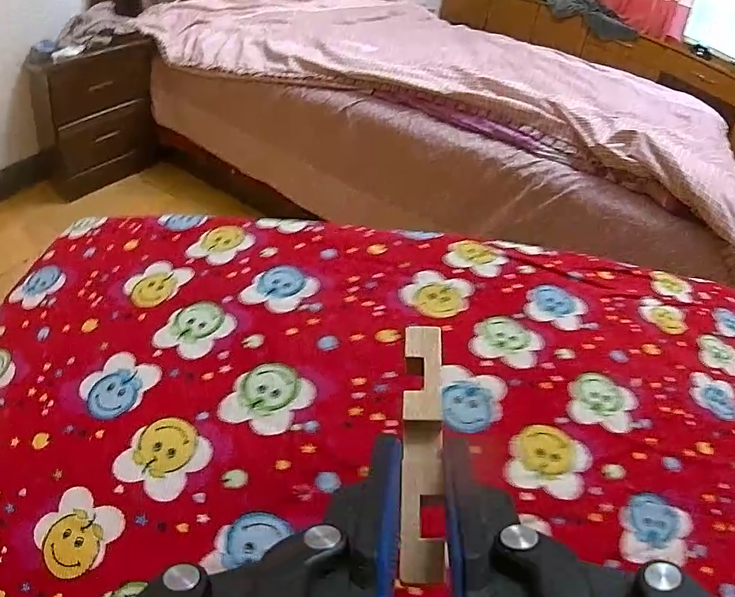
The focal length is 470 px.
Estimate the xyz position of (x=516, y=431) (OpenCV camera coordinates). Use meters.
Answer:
(0.064, 0.058, 0.188)

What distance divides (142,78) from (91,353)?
62.26 inches

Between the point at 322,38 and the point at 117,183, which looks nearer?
the point at 322,38

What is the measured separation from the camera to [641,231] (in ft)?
2.277

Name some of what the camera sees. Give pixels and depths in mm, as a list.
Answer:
- red flower-print cloth (169, 359): 205 mm
- pale notched wooden strip (426, 367): 132 mm

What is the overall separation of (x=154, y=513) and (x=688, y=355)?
29.9 cm

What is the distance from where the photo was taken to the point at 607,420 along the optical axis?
0.196 metres

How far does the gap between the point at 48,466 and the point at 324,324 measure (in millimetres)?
150

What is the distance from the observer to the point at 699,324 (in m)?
0.266

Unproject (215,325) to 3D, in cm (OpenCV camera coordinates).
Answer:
(-7.7, 1.3, 22.5)

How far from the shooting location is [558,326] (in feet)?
0.817

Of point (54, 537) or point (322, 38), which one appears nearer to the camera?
point (54, 537)

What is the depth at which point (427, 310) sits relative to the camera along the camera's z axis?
0.247 metres

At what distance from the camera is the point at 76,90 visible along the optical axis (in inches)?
47.64

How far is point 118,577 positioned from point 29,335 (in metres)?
0.149

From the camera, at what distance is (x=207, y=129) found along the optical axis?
131.5cm

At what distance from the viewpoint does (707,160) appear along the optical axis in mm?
650
